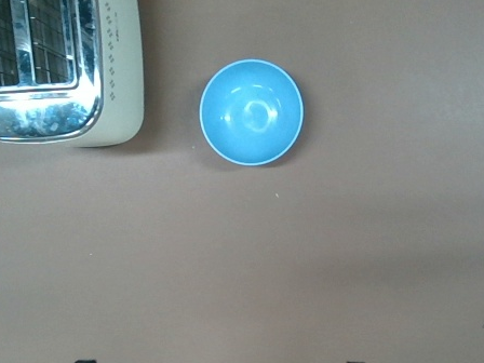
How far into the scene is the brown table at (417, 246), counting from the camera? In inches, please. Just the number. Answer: 24.2
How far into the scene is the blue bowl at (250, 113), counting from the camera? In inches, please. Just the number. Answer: 22.7
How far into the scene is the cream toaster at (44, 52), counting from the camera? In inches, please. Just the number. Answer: 17.2
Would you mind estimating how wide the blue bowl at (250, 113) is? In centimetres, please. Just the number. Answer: 14.0
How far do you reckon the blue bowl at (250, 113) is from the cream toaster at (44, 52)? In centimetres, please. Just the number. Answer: 25.9
